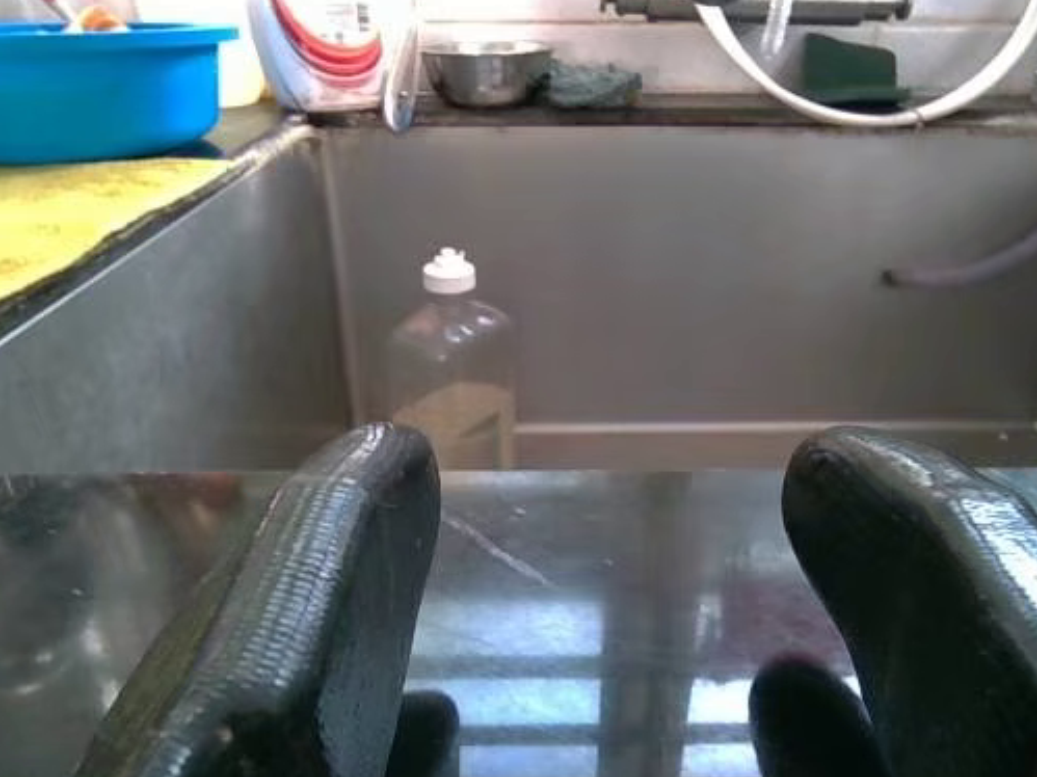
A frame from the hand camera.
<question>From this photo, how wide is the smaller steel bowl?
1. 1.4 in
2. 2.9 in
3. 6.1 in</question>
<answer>1.</answer>
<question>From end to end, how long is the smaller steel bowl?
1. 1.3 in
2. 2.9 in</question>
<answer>2.</answer>
